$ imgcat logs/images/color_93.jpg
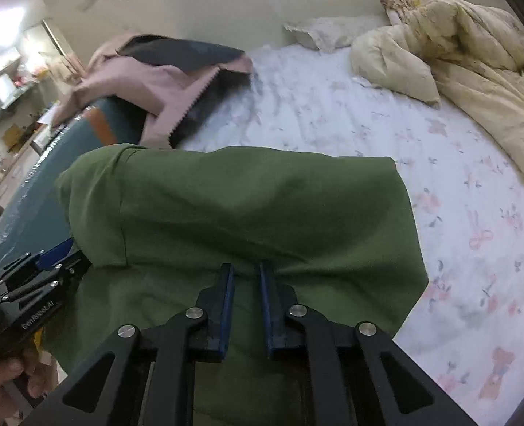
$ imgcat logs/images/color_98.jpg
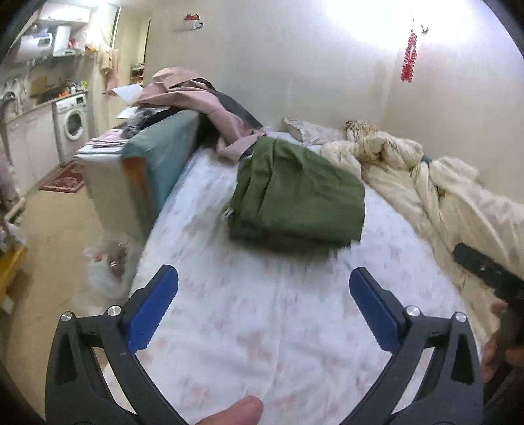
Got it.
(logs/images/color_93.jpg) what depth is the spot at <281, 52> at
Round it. 73cm
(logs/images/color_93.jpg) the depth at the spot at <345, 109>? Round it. 38cm
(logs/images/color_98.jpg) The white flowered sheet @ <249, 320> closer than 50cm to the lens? yes
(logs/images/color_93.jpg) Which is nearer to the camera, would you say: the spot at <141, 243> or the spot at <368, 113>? the spot at <141, 243>
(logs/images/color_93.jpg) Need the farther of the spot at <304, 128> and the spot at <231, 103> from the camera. the spot at <231, 103>
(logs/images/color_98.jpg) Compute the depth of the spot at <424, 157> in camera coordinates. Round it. 74cm
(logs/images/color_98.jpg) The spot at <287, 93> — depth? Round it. 123cm
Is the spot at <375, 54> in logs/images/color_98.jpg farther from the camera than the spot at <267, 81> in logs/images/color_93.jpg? yes
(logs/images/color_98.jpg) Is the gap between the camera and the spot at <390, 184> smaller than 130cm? yes
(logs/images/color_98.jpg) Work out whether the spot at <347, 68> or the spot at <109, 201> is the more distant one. the spot at <347, 68>
